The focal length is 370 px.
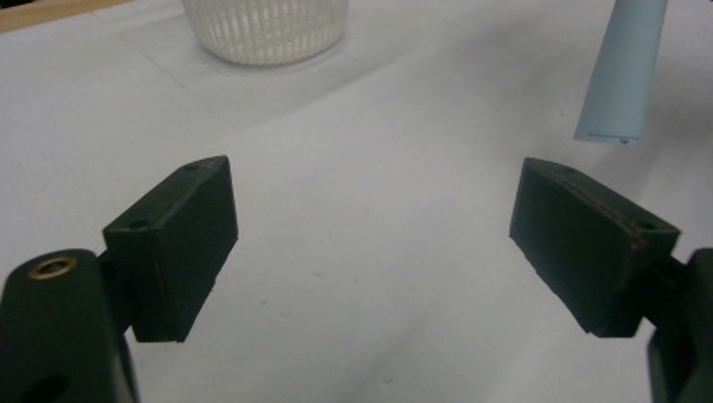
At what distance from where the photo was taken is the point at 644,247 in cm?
6.7

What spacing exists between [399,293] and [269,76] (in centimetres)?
19.3

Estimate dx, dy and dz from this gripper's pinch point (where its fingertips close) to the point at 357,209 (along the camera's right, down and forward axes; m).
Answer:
(-0.004, 0.009, 0.093)

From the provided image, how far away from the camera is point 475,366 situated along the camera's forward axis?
0.15 m

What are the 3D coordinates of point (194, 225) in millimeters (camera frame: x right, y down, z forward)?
(-36, 5, 80)

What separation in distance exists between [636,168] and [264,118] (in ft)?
0.81

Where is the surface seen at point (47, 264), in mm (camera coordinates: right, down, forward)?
(-56, 11, 66)

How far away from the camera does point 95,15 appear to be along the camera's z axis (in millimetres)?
318

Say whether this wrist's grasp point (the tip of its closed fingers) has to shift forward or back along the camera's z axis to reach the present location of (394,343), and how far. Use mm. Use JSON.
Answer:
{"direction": "forward", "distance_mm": 48}

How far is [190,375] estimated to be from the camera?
0.466 feet

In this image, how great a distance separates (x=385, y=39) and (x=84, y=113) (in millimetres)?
237

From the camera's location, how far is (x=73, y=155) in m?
0.21

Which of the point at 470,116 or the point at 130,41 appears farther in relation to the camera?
the point at 130,41

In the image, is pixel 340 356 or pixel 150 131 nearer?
pixel 340 356

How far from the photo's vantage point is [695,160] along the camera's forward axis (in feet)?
0.80

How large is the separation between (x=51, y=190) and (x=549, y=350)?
26.1 cm

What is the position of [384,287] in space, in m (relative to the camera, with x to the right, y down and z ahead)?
(0.013, 0.040, 0.171)

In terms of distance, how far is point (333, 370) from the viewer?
5.78 inches

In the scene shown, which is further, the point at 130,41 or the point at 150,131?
the point at 130,41

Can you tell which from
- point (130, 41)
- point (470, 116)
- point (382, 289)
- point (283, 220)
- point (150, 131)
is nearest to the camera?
point (382, 289)

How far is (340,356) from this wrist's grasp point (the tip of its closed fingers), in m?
0.08

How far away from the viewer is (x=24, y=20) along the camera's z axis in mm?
330

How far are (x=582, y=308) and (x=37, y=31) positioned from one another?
412mm

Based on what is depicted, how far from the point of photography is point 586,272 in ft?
0.26

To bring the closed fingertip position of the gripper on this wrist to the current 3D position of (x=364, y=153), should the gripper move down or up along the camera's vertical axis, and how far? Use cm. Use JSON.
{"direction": "up", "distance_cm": 2.6}

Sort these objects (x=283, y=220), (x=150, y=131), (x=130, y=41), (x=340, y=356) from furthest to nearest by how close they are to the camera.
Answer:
(x=130, y=41), (x=150, y=131), (x=283, y=220), (x=340, y=356)

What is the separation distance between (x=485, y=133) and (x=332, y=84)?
116mm
